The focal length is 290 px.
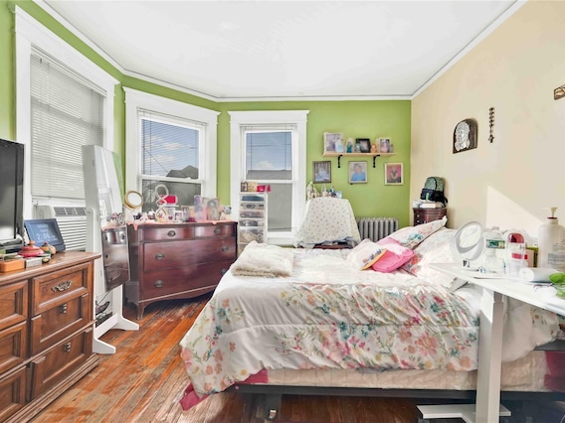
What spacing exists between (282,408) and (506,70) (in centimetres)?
286

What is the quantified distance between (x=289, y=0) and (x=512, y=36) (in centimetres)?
167

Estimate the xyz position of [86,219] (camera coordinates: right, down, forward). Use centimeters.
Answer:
(-174, 7, 255)

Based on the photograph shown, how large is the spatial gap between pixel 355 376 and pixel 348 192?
274 cm

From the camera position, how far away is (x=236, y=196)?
4.14 meters

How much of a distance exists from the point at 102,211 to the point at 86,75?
4.70ft

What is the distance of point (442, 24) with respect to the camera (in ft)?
7.95

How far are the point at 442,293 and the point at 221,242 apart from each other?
2.54 meters

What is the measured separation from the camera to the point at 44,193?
7.86ft

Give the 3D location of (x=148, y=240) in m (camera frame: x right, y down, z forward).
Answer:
(-1.40, 0.31, 3.02)

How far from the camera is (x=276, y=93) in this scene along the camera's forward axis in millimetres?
3895

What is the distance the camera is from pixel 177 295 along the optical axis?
3.20 metres

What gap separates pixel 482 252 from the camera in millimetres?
1643

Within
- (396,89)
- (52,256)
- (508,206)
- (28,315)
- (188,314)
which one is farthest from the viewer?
(396,89)

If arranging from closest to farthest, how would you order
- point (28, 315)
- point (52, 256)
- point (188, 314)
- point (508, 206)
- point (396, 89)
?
1. point (28, 315)
2. point (52, 256)
3. point (508, 206)
4. point (188, 314)
5. point (396, 89)

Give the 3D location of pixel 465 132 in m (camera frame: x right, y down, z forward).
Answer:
(1.71, -0.74, 2.76)

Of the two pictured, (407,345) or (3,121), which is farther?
(3,121)

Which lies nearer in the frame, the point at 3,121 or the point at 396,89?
the point at 3,121

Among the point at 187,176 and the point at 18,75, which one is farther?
the point at 187,176

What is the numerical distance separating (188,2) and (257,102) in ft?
6.27

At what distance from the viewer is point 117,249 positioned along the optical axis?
260 centimetres

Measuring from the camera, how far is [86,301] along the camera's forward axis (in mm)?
1997

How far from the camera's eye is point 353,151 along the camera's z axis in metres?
3.93
